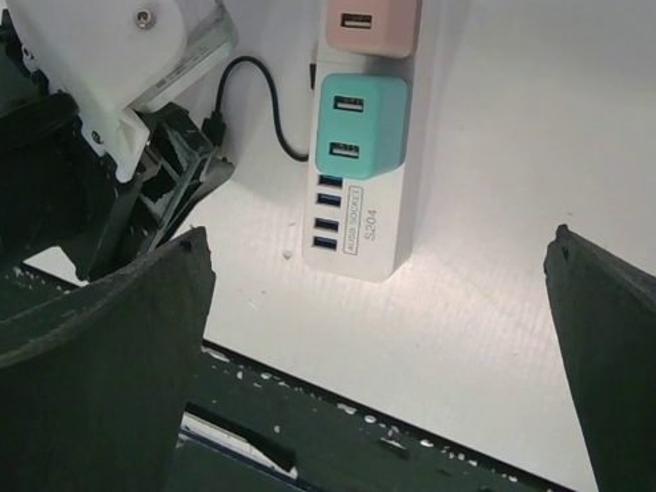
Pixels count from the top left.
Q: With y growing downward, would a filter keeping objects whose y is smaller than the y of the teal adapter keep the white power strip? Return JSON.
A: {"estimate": "no"}
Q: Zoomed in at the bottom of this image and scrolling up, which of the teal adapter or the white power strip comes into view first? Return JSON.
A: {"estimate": "the white power strip"}
